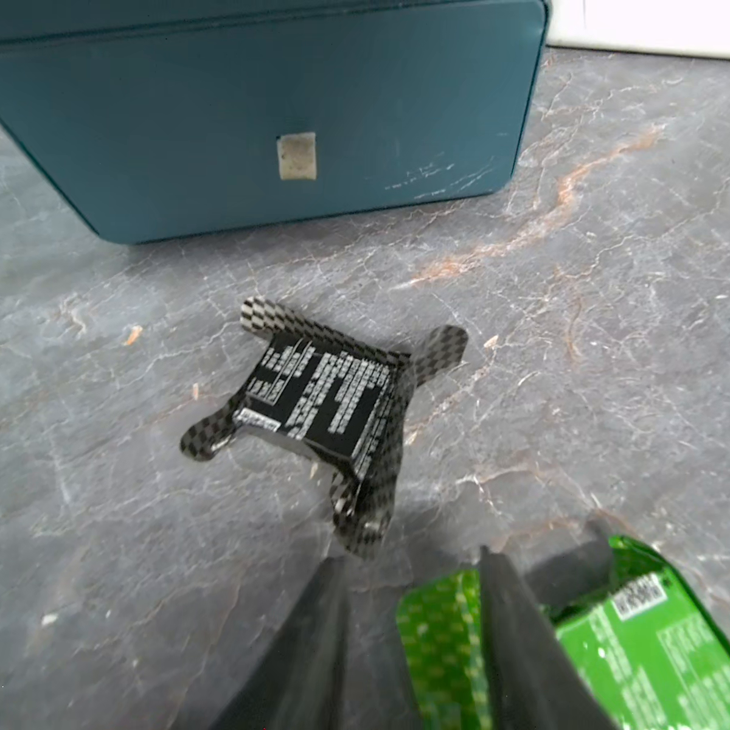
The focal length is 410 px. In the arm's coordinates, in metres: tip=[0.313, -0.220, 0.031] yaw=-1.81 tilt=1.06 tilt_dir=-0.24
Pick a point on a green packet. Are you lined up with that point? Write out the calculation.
Green packet: pixel (659, 665)
Spot straight below the gripper: (408, 590)
Error right in the image ≈ 0.057 m
Error up in the image ≈ -0.015 m
Image right, in the arm's axes = (cos(yaw), sin(yaw)) = (cos(-1.81), sin(-1.81)) = (-0.237, -0.972)
Image up, in the arm's axes = (-sin(yaw), cos(yaw)) = (0.972, -0.237)
Move = error right × image right + error up × image up = 0.057 × (-0.237, -0.972) + (-0.015) × (0.972, -0.237) = (-0.028, -0.052) m
New position = tip + move = (0.313, -0.220) + (-0.028, -0.052) = (0.285, -0.272) m
Distance to move = √((-0.028)² + (-0.052)²) = 0.059 m
Lined up (within 0.02 m)? 0.059 ≥ 0.02, so no
